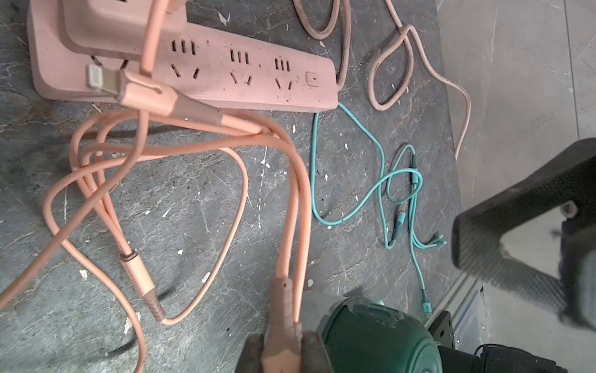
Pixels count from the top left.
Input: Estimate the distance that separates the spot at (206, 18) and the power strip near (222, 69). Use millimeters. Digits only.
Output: 54
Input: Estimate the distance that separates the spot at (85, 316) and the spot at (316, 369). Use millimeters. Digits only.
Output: 157
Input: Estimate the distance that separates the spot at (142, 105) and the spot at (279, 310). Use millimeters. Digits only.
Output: 69
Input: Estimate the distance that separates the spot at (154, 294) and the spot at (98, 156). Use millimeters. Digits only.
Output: 82
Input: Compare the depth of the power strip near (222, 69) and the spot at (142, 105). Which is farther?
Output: power strip near (222, 69)
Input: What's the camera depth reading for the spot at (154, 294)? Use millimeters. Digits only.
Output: 192
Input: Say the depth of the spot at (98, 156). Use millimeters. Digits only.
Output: 169
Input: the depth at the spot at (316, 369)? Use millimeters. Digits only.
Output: 67
